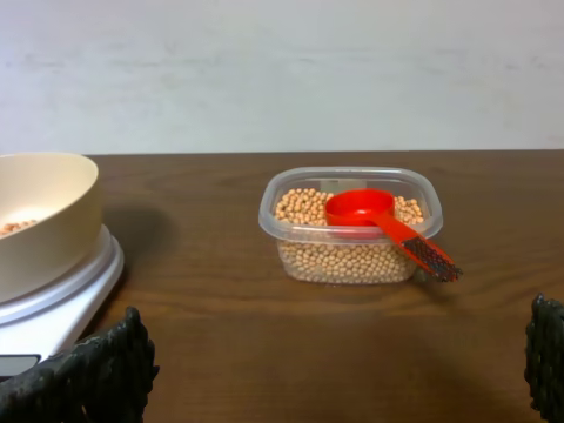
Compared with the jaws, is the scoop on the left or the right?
right
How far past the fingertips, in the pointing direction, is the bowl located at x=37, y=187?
26.5 centimeters
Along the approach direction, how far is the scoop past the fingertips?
25.4 centimeters
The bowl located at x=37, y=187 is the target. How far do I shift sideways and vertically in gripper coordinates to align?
left by 28.4 centimeters; down by 6.0 centimeters
